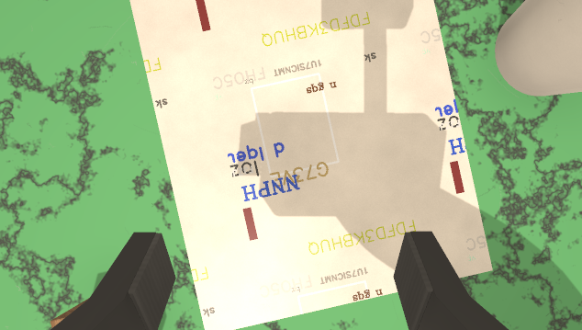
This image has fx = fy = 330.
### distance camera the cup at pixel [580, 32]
15.4 centimeters

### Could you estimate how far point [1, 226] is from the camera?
23.9 centimeters

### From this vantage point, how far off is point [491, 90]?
23.4 centimeters

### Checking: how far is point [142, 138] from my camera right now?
23.9 centimeters

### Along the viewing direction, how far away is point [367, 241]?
23.2 centimeters

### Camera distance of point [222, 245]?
23.5 centimeters

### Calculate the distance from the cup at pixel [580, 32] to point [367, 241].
16.3 centimeters

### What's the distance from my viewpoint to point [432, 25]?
23.6 centimeters

